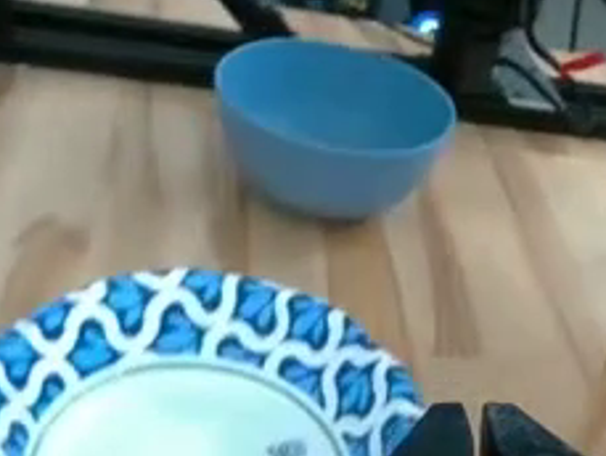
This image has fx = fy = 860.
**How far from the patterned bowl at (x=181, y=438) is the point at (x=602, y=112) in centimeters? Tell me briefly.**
Around 51.0 centimetres, point to point.

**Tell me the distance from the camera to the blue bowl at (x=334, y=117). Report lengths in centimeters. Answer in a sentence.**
I'd say 60.0 centimetres.

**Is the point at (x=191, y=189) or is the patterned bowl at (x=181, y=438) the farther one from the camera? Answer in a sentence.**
The more distant is the point at (x=191, y=189).

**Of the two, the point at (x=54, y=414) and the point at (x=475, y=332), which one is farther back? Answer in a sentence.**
The point at (x=475, y=332) is the more distant one.

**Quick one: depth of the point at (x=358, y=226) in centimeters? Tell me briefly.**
Depth: 55.4 centimetres.

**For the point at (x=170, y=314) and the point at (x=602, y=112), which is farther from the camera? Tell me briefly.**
Farther: the point at (x=602, y=112)

